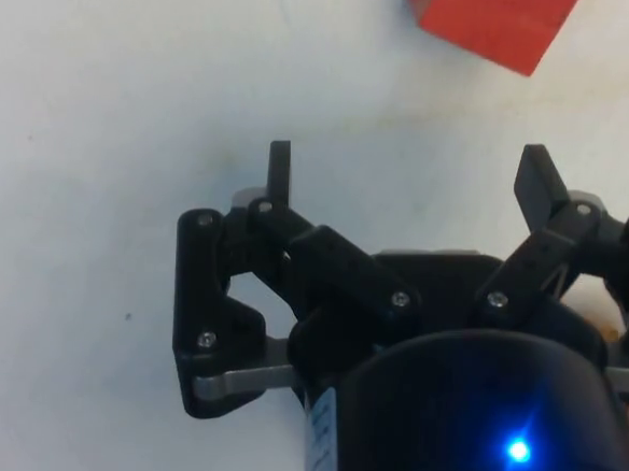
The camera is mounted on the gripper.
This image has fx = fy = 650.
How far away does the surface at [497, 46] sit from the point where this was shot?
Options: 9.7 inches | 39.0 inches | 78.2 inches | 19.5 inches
9.7 inches
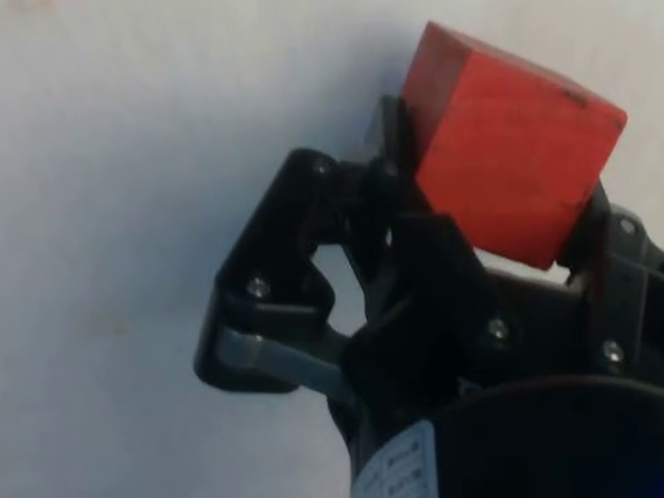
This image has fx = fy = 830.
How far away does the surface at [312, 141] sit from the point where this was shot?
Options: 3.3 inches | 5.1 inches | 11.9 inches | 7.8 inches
11.9 inches
